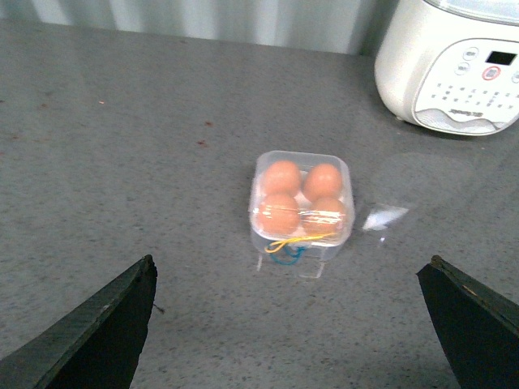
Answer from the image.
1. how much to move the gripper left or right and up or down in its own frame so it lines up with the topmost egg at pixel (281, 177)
The alignment correction needed for the topmost egg at pixel (281, 177) in the tool frame is 1.4 cm right and 7.4 cm down.
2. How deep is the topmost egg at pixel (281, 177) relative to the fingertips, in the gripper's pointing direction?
The forward distance from the fingertips along the tool axis to the topmost egg at pixel (281, 177) is 21.3 cm.
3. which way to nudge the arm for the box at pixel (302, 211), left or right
Relative to the end effector, the box at pixel (302, 211) falls on the right.
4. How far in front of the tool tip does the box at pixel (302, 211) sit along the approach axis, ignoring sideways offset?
The remaining forward travel before the fingers are even with the box at pixel (302, 211) is 18.1 cm.
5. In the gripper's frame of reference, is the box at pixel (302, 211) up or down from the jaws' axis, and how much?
In the end effector's frame, the vertical correction needed to align with the box at pixel (302, 211) is 9.3 cm down.
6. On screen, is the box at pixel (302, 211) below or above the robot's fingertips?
In the photo, the box at pixel (302, 211) is above the robot's fingertips.
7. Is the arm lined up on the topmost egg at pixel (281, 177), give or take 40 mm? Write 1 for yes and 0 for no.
0
